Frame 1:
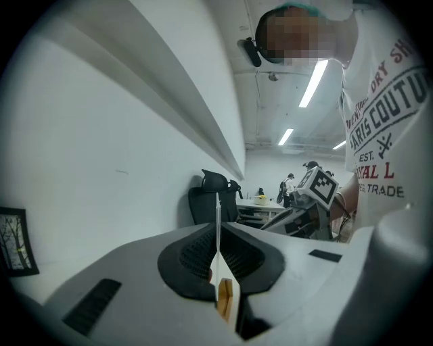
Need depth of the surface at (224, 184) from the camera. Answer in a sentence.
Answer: Seen from the camera, the surface at (224, 184) lies at a depth of 0.93 m.
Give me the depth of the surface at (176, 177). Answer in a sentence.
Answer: Seen from the camera, the surface at (176, 177) lies at a depth of 0.56 m.
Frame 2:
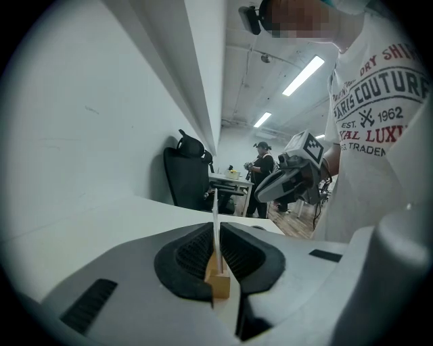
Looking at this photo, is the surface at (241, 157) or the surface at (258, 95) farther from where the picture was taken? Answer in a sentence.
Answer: Ranking the surface at (241, 157) and the surface at (258, 95) by depth, the farther comes out as the surface at (241, 157).
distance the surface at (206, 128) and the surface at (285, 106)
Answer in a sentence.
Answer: The estimated distance from the surface at (285, 106) to the surface at (206, 128) is 3.01 m.
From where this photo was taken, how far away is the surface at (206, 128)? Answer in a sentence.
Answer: The surface at (206, 128) sits 1.46 m from the camera.
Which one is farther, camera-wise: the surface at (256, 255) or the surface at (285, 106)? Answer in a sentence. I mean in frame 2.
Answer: Seen from the camera, of the surface at (256, 255) and the surface at (285, 106) the further one is the surface at (285, 106).
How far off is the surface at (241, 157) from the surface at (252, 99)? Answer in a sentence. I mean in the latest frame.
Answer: The surface at (241, 157) lies at a distance from the surface at (252, 99) of about 2.34 m.
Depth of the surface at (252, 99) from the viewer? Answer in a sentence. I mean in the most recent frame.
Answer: The camera sees the surface at (252, 99) at a depth of 2.71 m.
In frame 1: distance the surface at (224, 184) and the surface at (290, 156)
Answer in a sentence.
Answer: A straight line from the surface at (224, 184) to the surface at (290, 156) would be 4.75 m long.
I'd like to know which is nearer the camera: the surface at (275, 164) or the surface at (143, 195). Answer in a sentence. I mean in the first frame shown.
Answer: Comparing the surface at (275, 164) with the surface at (143, 195), the nearer to the camera is the surface at (143, 195).
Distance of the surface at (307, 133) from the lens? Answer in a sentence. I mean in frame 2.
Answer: In camera coordinates, the surface at (307, 133) has a depth of 0.17 m.
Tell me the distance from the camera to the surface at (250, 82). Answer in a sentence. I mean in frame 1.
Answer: The depth of the surface at (250, 82) is 1.66 m.
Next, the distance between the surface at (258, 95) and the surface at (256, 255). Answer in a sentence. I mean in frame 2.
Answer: Measured in 3D, the distance from the surface at (258, 95) to the surface at (256, 255) is 3.55 m.
